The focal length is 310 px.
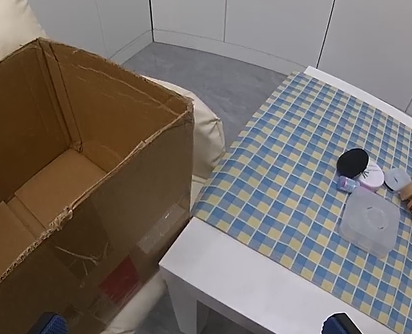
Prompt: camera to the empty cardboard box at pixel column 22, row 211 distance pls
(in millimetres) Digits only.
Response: 414

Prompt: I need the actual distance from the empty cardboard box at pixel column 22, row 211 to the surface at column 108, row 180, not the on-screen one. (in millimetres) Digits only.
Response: 315

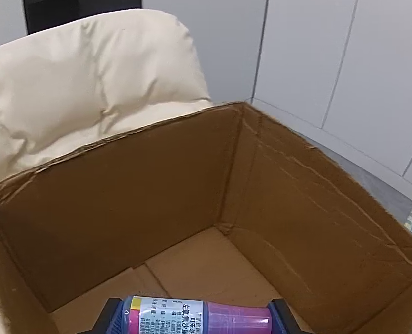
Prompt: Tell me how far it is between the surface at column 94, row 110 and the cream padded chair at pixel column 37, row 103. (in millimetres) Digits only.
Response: 96

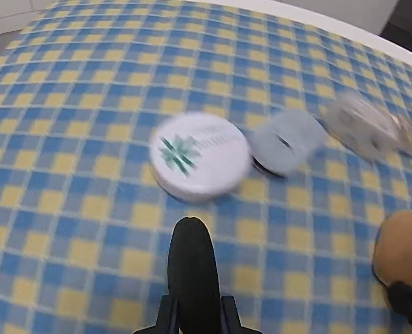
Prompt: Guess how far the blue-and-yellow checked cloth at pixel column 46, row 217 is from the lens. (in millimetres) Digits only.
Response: 158

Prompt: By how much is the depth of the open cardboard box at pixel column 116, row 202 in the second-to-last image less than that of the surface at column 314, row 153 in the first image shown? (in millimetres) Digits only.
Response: 157

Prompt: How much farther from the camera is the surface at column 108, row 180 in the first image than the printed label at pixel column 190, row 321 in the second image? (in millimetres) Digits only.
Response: 98

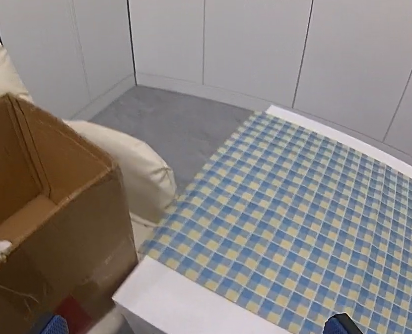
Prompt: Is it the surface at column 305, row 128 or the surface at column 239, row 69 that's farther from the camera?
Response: surface at column 239, row 69

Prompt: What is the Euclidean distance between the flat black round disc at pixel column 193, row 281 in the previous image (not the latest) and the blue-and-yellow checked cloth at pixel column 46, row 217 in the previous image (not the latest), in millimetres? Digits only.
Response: 102

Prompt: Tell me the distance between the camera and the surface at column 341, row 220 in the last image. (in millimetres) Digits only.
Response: 448

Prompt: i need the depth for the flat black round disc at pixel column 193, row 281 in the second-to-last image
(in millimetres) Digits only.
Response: 105

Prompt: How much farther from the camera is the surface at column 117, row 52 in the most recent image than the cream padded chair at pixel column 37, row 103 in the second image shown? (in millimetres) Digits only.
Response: 1143

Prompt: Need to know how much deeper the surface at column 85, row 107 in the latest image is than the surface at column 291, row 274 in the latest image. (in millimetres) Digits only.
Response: 1105

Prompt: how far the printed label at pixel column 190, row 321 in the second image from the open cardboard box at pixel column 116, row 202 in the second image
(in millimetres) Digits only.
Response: 231

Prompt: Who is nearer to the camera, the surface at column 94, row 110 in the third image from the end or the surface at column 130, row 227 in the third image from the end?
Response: surface at column 130, row 227 in the third image from the end

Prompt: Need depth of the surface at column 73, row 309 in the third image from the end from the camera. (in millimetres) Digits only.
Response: 333

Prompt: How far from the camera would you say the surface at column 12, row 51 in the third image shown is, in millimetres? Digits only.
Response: 243

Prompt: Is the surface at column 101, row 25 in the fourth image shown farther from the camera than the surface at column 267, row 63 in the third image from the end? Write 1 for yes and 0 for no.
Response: 0

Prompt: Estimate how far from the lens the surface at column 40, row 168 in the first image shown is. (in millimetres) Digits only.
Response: 467

